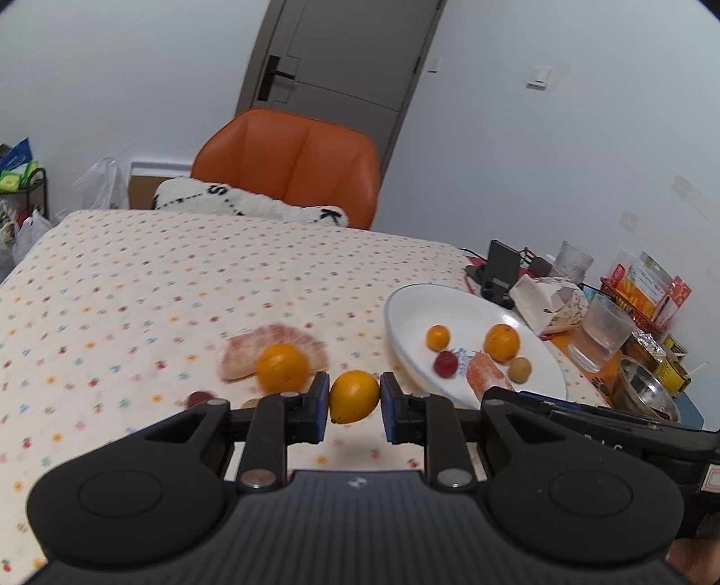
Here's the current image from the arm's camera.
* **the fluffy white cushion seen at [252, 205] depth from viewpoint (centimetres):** 70.4
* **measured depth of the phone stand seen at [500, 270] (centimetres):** 51.1
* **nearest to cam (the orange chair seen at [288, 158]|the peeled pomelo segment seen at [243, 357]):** peeled pomelo segment
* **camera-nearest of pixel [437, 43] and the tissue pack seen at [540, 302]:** tissue pack seen at [540, 302]
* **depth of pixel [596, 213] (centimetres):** 77.2
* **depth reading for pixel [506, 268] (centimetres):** 51.3
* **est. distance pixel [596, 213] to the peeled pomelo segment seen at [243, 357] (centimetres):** 99.3
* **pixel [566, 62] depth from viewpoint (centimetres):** 76.5
